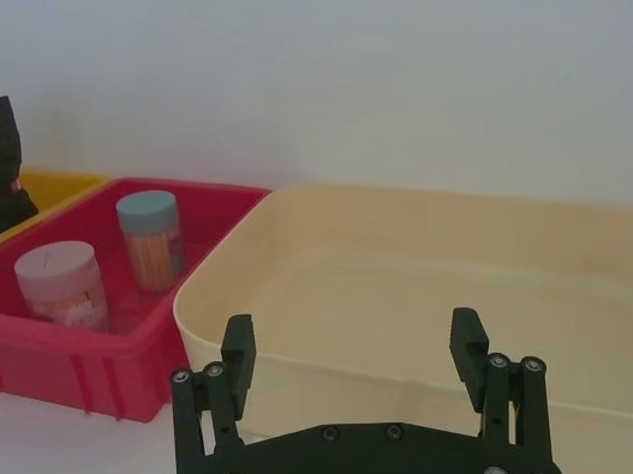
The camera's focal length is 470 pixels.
How far does the camera sit from pixel [111, 112], in cm? Just the number.
49
How far does the camera sit from pixel [507, 208], in cm? Just the number.
39
How far does the camera sit from pixel [31, 258], in cm? Just the number.
33
How far does the camera sit from pixel [596, 31], in cm? Just the number.
34
